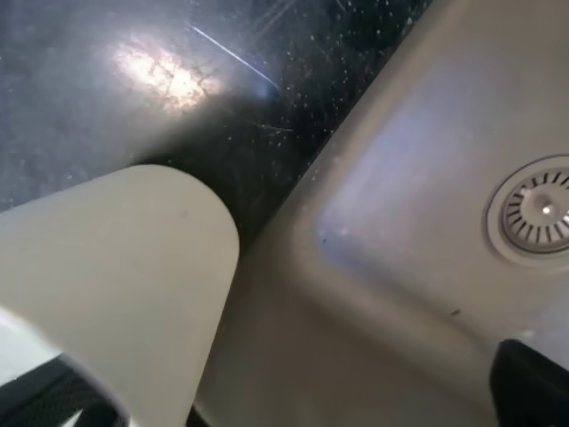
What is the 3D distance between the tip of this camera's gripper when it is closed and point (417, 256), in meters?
0.274

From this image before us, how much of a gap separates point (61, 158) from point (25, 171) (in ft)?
0.058

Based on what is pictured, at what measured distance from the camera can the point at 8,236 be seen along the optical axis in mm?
83

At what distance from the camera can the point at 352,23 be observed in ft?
0.367

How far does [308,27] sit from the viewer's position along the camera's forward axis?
11.3 cm

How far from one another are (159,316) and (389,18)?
0.100m

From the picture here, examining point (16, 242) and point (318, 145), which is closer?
point (16, 242)

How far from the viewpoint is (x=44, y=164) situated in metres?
0.154

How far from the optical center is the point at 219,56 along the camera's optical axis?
0.123 meters

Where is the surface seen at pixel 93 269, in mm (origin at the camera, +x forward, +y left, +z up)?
(85, 40, -12)

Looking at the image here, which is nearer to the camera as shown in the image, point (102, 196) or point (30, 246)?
point (30, 246)

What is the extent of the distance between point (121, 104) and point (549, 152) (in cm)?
30.0

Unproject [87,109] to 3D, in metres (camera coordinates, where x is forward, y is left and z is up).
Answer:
(0.140, 0.068, 0.036)

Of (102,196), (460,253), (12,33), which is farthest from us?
(460,253)

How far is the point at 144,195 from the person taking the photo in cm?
12.0

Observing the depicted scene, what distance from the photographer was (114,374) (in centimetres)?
7.4

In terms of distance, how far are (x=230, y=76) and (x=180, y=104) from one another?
21 millimetres

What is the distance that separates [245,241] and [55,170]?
3.02 inches

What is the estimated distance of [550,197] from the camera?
0.301m

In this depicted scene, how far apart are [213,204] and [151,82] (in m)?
0.045

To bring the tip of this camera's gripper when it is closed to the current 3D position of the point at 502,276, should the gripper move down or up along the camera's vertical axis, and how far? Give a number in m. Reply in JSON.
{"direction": "down", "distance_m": 0.023}

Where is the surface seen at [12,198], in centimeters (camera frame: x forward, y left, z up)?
(16.4, 10.8, 0.6)

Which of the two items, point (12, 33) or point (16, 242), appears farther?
point (12, 33)

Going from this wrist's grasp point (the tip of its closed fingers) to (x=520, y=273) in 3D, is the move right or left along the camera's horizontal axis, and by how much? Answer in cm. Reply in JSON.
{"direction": "right", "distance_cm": 20.8}

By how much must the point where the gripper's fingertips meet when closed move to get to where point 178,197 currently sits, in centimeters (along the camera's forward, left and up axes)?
(3.1, 4.3, 4.1)

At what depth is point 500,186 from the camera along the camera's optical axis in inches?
12.01

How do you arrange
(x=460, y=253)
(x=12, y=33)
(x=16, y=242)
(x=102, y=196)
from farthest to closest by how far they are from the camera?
(x=460, y=253) > (x=12, y=33) > (x=102, y=196) > (x=16, y=242)
